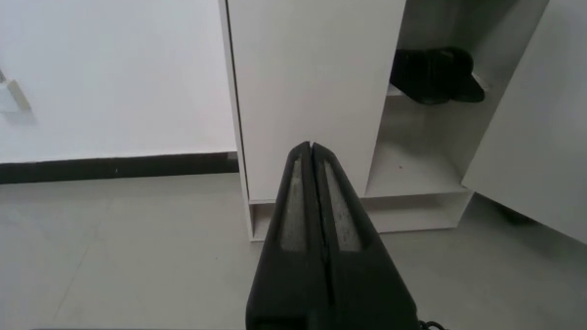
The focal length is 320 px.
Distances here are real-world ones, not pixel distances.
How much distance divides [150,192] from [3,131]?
380mm

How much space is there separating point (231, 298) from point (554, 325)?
613 mm

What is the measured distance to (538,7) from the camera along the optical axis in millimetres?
489

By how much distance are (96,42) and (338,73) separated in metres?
0.54

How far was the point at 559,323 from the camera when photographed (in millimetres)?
614

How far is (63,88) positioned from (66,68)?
52mm

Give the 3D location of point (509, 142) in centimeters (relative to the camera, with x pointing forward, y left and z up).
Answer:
(58.2, -38.6, 4.1)

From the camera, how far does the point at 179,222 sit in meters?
0.78

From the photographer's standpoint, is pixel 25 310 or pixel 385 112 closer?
pixel 25 310

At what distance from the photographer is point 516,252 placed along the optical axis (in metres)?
0.73

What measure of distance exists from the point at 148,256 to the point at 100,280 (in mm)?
104

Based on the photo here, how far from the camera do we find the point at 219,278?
26.32 inches

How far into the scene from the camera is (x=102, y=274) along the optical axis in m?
0.67

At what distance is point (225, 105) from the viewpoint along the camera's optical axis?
78.3 cm

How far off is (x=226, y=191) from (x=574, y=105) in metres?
0.72

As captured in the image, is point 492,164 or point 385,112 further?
point 385,112

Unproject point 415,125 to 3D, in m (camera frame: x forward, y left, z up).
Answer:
(0.852, -0.320, 0.104)

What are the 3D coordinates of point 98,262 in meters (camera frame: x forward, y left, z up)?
(0.697, 0.433, -0.215)

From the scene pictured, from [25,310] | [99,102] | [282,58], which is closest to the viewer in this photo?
[282,58]

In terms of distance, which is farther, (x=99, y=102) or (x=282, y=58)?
(x=99, y=102)

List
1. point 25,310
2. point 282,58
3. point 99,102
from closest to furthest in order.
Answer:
1. point 282,58
2. point 25,310
3. point 99,102

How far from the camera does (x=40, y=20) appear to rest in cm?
63.5

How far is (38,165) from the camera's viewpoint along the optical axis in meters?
0.84
